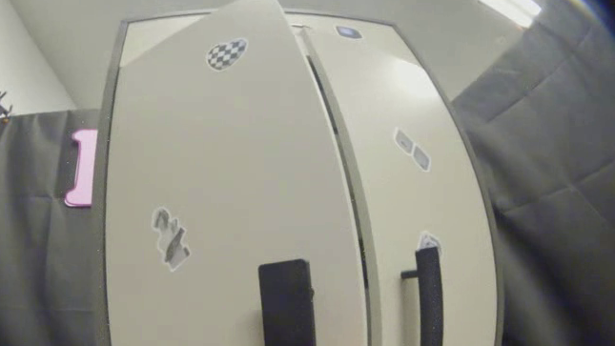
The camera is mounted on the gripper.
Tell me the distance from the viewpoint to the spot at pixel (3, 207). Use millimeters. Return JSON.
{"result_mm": 603}
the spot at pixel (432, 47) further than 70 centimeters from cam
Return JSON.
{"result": true}
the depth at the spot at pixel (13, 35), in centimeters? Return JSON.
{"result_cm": 114.9}
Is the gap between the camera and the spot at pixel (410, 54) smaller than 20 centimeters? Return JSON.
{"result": false}
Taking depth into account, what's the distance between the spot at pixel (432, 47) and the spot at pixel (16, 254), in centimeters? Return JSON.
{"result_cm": 236.3}
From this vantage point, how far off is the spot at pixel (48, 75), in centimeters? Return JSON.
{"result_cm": 165.2}
